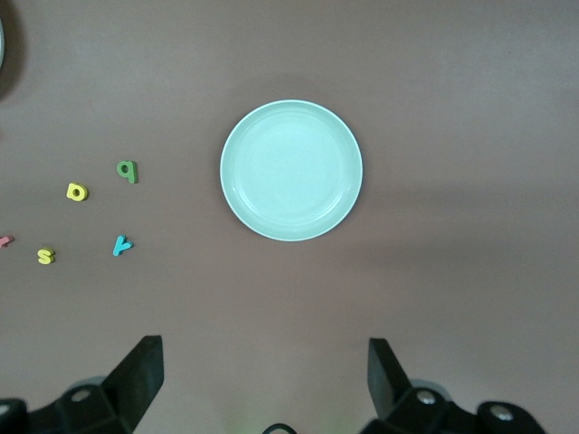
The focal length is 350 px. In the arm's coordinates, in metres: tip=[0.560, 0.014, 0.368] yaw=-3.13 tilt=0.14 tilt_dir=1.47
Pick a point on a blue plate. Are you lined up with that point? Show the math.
Blue plate: at (292, 158)
Spot straight below the gripper: (285, 197)
Error right in the image: about 0.012 m
Error up in the image: about 0.057 m
Image right, in the arm's axes = (cos(yaw), sin(yaw)) = (cos(-3.13), sin(-3.13)) = (-1.000, -0.012)
Image up, in the arm's axes = (-sin(yaw), cos(yaw)) = (0.012, -1.000)
Move = error right * image right + error up * image up = 0.012 * (-1.000, -0.012) + 0.057 * (0.012, -1.000) = (-0.011, -0.057) m
New position = tip + move = (0.560, 0.014) + (-0.011, -0.057) = (0.549, -0.043) m
Distance to move = sqrt((-0.011)^2 + (-0.057)^2) = 0.058 m
Lined up (within 0.02 m)? 0.058 >= 0.02, so no
